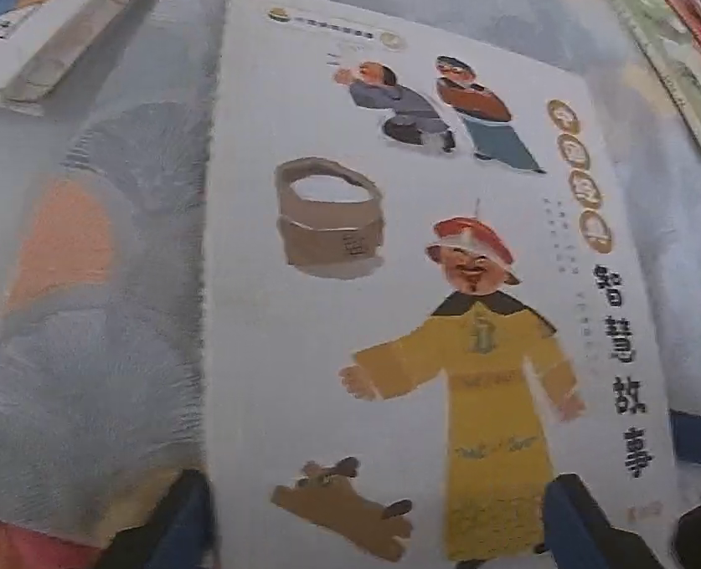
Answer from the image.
> The white storybook located at 426,322 to the patterned blue cloth located at 108,305, how far? (in m) Leave out the unit.
0.088
> camera to the patterned blue cloth located at 108,305 distance pls
(in m) Leave out the unit.
0.120
> How far away does the spot at pixel 272,163 sit from the point where this was shot? (in m) Leave out the unit.
0.149
> distance camera the white storybook located at 426,322
(in m) Leave out the unit.
0.149
